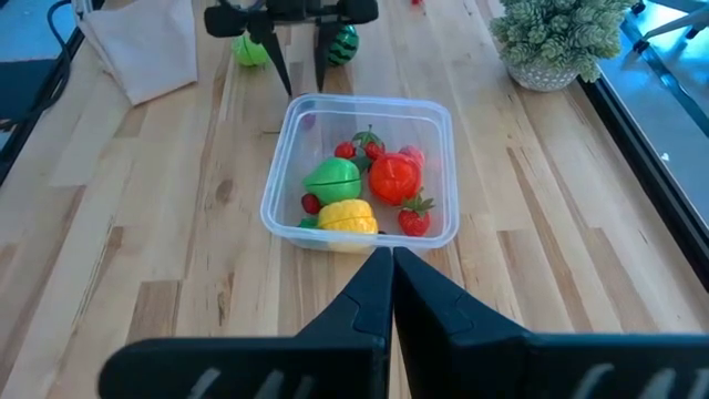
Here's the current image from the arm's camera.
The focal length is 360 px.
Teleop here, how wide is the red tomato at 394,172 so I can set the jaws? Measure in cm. roughly 5.2 cm
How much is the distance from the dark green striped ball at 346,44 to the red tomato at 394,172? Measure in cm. roughly 22.4 cm
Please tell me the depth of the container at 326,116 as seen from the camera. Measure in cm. roughly 39.7 cm
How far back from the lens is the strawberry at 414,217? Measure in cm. roughly 35.7 cm
